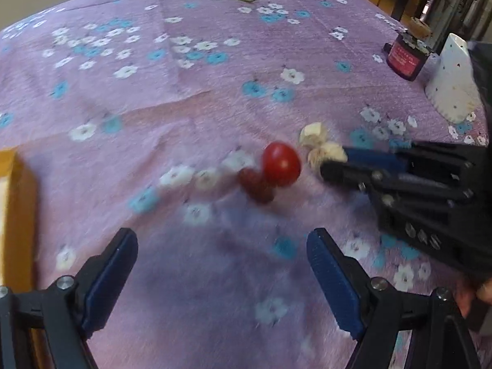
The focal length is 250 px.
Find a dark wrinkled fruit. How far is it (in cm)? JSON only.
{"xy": [253, 182], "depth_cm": 17.3}
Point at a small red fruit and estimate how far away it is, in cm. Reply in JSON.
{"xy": [281, 162], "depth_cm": 17.1}
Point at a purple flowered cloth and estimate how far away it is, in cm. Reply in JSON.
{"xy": [135, 97], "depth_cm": 23.1}
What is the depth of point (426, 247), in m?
0.086
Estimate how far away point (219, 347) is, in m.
0.126
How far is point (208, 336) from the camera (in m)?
0.129
